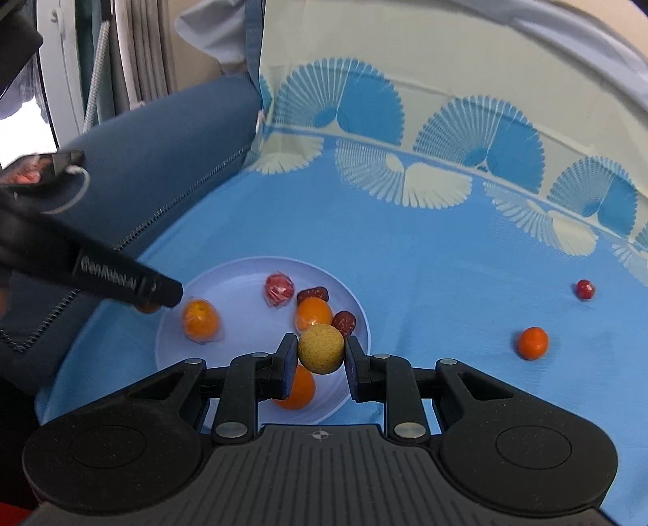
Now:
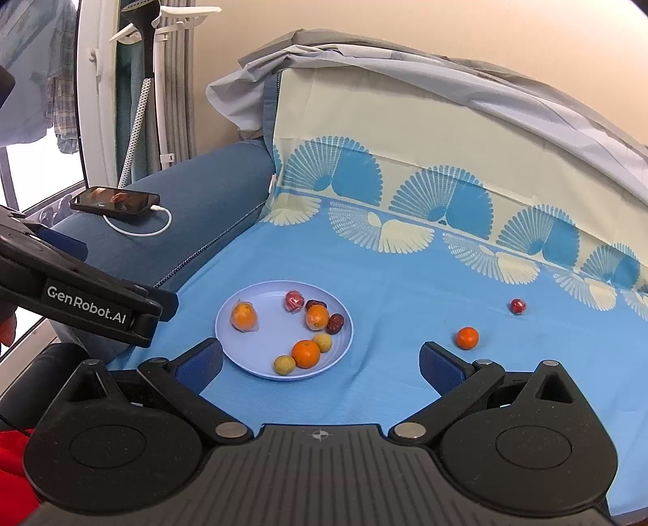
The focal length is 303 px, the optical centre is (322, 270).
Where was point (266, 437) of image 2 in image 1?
on the gripper
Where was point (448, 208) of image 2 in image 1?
[490, 151]
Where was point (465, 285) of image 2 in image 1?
[520, 256]
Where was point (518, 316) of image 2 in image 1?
[585, 304]
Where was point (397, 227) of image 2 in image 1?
[426, 173]
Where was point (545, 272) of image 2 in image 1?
[603, 241]
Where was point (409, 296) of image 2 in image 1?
[450, 274]
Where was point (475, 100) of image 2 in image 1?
[519, 19]
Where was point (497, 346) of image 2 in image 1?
[566, 351]
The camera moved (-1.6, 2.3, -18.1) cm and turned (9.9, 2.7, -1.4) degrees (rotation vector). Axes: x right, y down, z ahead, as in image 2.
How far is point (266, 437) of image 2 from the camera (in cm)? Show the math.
In image 1: it moves with the camera, so can't triangulate
Depth by eye ≈ 5.5 cm
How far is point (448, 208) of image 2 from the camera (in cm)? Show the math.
In image 1: (490, 151)
Lens distortion: too large to triangulate
Depth by eye ≈ 72.4 cm
